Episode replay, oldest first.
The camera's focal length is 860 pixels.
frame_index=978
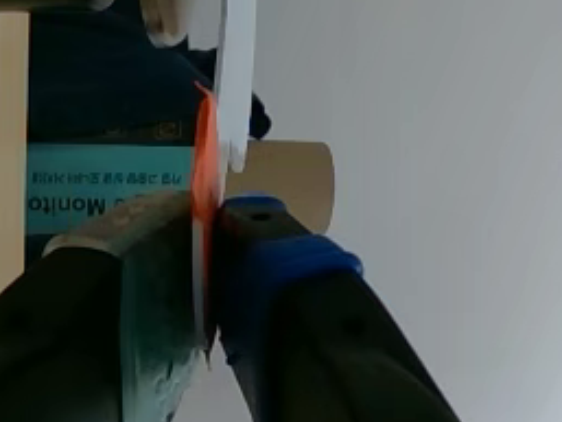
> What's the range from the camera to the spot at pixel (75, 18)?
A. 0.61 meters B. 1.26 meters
A.
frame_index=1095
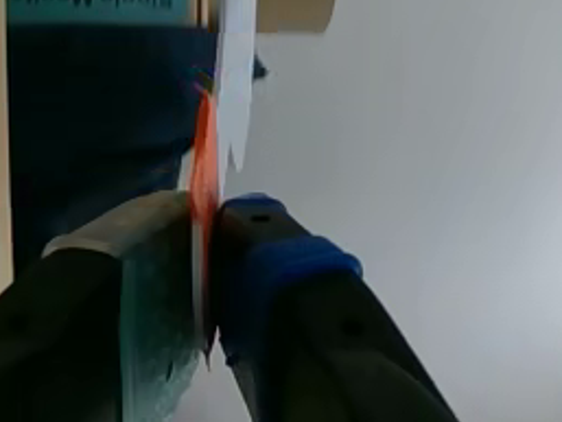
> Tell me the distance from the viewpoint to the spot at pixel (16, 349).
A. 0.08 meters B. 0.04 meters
A.
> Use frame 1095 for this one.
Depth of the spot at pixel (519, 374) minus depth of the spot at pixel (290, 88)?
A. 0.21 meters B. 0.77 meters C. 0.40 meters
B.
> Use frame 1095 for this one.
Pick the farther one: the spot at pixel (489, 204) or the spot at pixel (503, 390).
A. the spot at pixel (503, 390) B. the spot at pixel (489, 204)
A.
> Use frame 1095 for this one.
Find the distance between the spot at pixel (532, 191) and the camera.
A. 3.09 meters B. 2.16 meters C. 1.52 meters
C.
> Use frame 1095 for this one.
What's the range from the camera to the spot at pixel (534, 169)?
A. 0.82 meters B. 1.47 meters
B.
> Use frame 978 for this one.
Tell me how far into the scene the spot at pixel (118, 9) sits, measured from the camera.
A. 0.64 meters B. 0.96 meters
A.
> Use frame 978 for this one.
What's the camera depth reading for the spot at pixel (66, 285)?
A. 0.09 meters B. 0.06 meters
A.
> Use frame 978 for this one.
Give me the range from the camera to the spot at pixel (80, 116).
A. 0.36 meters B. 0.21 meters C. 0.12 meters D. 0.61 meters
D.
